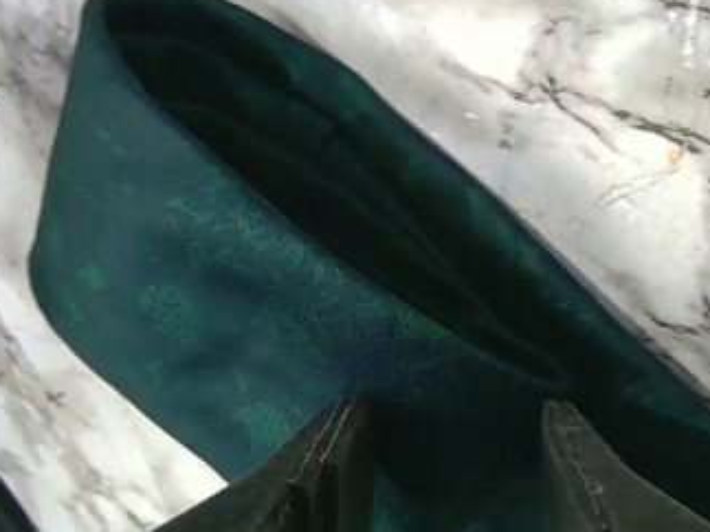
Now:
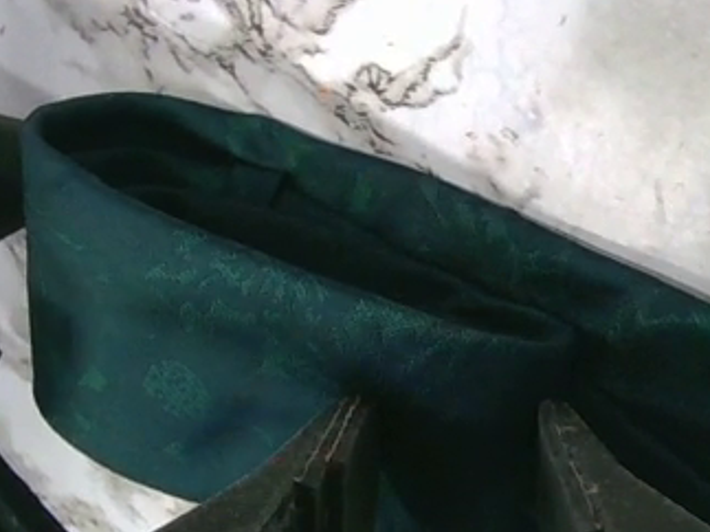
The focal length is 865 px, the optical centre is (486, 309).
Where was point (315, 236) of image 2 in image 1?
moved
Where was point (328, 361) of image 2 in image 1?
moved
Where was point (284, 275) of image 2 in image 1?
moved
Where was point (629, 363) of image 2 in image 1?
moved
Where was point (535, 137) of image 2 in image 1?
hidden
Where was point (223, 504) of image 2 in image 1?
on the gripper
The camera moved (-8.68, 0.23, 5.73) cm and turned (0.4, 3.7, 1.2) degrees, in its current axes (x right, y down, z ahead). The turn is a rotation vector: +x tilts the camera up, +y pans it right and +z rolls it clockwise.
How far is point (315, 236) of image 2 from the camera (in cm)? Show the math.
Match in image 1: it moved, so can't triangulate
Depth by eye: about 16.9 cm
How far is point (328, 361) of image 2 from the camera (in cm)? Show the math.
Match in image 1: it moved, so can't triangulate
Depth by eye: about 15.0 cm
